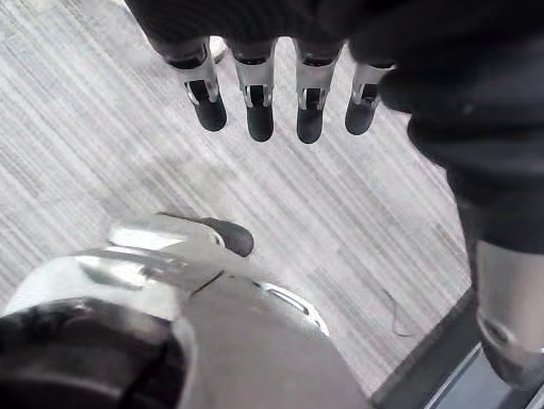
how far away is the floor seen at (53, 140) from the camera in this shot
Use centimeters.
56.9

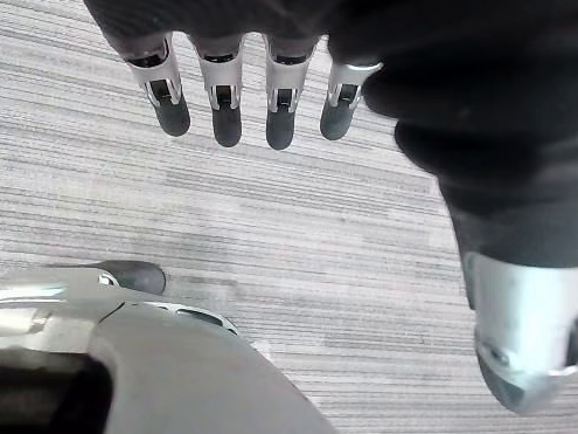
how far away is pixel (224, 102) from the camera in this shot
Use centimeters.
15.4

